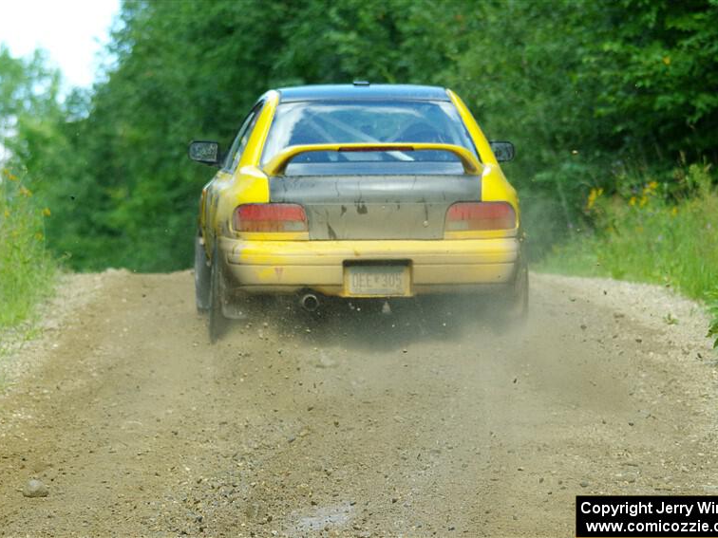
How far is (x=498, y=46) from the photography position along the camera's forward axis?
42792 mm

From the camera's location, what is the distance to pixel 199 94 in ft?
208

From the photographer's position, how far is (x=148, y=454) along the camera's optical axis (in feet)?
44.6

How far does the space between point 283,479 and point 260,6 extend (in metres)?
47.2

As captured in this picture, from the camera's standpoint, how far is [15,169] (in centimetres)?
2655

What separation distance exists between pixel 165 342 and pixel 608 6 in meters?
17.7

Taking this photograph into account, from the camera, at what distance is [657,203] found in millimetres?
30454

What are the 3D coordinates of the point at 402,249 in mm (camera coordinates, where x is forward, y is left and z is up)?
(16158, -276, 127)

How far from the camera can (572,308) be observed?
21180mm

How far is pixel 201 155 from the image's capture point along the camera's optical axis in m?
20.2

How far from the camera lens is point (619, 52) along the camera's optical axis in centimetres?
3417

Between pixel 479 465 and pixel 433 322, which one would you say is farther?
pixel 433 322

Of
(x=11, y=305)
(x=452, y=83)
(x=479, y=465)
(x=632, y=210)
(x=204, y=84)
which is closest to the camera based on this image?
(x=479, y=465)

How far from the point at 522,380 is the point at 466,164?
5.35ft

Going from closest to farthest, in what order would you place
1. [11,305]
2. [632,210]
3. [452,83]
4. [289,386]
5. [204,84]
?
[289,386], [11,305], [632,210], [452,83], [204,84]

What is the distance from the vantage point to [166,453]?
536 inches

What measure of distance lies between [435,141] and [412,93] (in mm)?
871

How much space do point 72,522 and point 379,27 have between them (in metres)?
43.8

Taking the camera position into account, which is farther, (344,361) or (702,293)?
(702,293)

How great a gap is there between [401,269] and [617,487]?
4793 millimetres

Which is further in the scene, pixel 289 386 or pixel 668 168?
pixel 668 168

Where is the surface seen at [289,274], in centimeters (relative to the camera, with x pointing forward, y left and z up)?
(1611, 44, -4)

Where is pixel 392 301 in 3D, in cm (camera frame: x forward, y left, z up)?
(1791, -24, -23)
